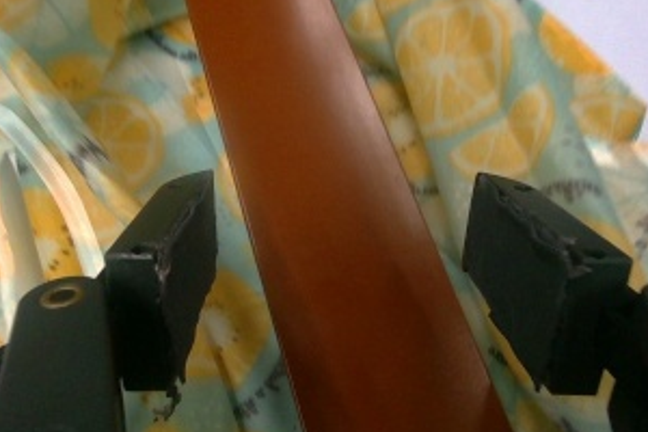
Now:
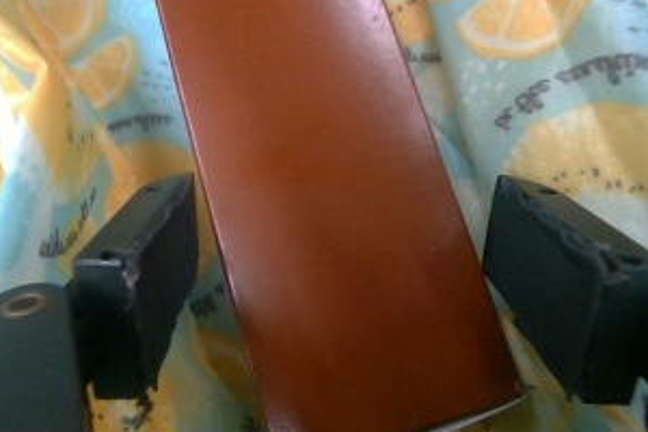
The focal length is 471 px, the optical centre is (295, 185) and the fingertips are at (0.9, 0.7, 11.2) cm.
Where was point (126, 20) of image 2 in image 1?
[180, 161]
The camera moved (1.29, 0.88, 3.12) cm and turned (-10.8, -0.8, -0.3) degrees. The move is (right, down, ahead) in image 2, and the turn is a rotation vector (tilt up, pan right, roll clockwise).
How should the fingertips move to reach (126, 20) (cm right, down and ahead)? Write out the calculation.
Match in image 1: (180, 161)
Lens distortion: small
With the camera's turn undone = (180, 161) rotated by (10.8, 0.8, 0.3) degrees = (184, 70)
Parallax in x = 184 - 126 = 58 px
Pixels from centre = 184 - 295 = -111 px
Depth = (focal length * move right - pixels from centre * move ahead) / parallax = (471 * 1.29 - (-111) * 3.12) / 58 = (607.59 - (-346.32)) / 58 = 953.91 / 58 = 16.4 cm
Right of the camera = (x - centre x) * depth / focal length = (126 - 295) * 16.4 / 471 = -5.9 cm
Down from the camera = (y - centre y) * depth / focal length = (20 - 185) * 16.4 / 471 = -5.7 cm
Offset = (right, down, depth) - fingertips = (-5.9, -5.7, 16.4) - (0.9, 0.7, 11.2) = (-6.8, -6.4, 5.2) cm
Between the fingers? no
